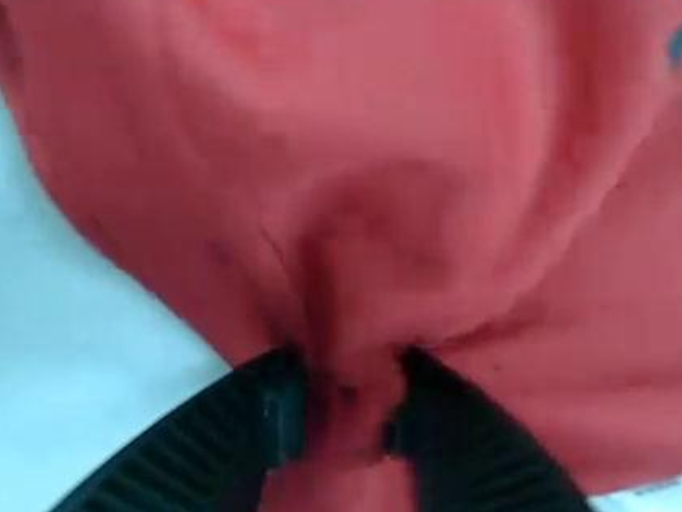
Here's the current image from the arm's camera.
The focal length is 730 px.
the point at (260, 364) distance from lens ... 0.122 metres
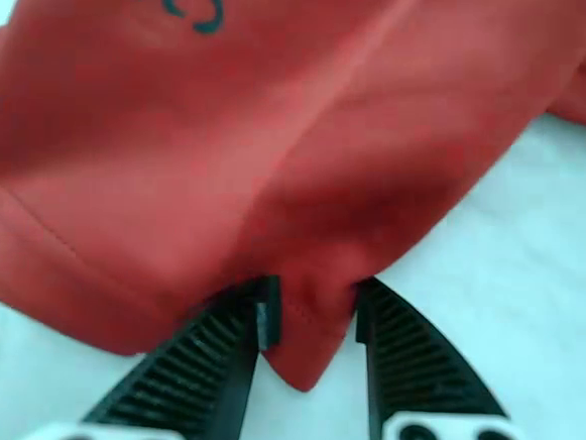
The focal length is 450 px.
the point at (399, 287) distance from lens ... 0.122 metres
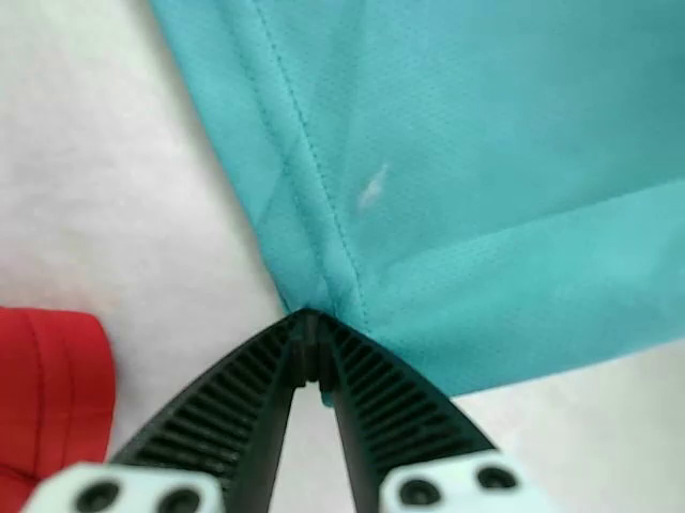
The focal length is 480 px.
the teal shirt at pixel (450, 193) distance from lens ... 0.113 metres
